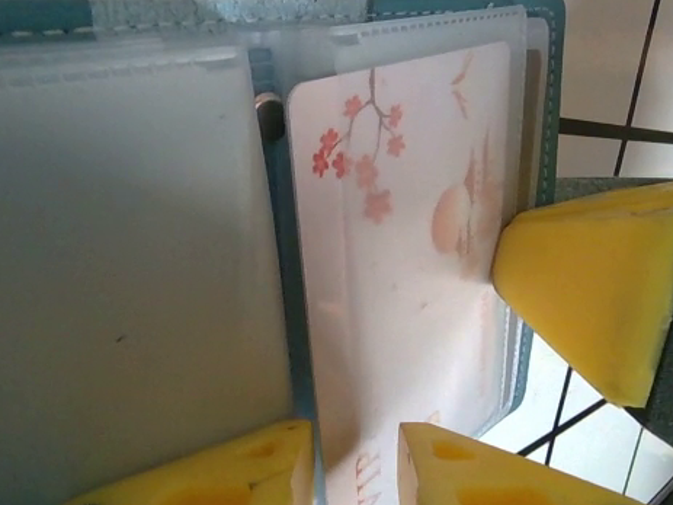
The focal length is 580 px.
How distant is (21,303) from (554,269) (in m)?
0.09

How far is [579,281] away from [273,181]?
0.06 m

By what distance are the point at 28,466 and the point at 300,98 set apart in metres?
0.06

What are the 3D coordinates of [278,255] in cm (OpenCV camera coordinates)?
(-0.9, 0.0, 8.6)

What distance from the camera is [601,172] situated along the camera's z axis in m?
0.16

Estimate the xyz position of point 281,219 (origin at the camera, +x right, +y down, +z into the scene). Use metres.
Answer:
(-0.008, -0.005, 0.084)

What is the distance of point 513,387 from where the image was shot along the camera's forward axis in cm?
14.8

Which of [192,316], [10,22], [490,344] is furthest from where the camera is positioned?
[490,344]

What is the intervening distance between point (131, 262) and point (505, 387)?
0.10 meters

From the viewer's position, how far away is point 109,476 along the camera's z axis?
7.8cm

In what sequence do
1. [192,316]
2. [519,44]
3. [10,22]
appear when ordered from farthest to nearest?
1. [519,44]
2. [192,316]
3. [10,22]

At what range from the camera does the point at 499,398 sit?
5.62 inches

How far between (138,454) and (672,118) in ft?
0.62

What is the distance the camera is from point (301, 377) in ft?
0.31

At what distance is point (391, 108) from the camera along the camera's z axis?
0.283ft

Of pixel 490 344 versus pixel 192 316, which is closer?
pixel 192 316

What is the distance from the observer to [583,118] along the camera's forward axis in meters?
0.14

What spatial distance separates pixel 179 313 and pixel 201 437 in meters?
0.02

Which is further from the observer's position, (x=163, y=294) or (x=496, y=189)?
(x=496, y=189)

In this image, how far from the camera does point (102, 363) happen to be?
0.239ft

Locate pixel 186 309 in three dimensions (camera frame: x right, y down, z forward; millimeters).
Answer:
(-20, 8, 79)

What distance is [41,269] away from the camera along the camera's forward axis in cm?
6.5

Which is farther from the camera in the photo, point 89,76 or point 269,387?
point 269,387
